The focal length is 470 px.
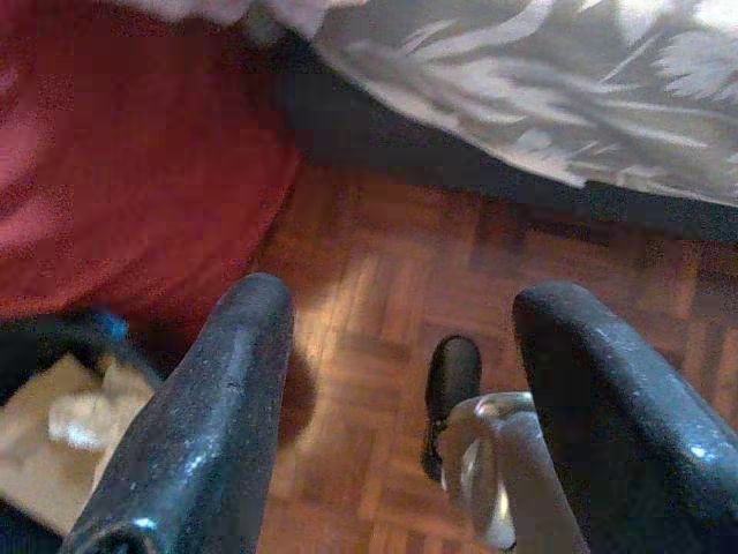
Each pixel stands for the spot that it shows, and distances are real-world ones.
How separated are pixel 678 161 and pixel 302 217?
1.575 ft

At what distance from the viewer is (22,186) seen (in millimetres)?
316

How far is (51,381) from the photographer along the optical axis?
527mm

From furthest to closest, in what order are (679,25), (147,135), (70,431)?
(70,431), (147,135), (679,25)

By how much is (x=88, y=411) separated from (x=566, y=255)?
2.121 feet

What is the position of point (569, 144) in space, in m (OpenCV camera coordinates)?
(0.169, -0.113, 0.394)

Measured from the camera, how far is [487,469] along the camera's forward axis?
0.302 meters

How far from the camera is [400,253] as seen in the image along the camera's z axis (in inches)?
27.05

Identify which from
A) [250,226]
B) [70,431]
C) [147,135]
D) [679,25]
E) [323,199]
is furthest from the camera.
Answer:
[323,199]

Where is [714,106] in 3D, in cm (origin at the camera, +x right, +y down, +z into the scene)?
(23.9, -11.9, 32.0)

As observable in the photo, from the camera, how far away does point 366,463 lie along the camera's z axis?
2.165 feet

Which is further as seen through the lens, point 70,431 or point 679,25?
point 70,431

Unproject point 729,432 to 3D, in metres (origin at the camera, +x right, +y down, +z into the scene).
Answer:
(0.045, 0.020, 0.058)

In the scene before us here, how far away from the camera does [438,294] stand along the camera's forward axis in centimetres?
67.8

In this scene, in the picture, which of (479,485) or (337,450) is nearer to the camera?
(479,485)

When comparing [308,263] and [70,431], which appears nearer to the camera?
[70,431]

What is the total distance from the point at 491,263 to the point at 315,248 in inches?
10.28

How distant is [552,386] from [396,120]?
0.392m

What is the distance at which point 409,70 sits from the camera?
358 millimetres

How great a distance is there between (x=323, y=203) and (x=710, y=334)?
0.598 metres

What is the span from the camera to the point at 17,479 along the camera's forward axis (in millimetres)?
523

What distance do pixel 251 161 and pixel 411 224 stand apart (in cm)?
25.6

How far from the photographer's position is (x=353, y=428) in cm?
66.7
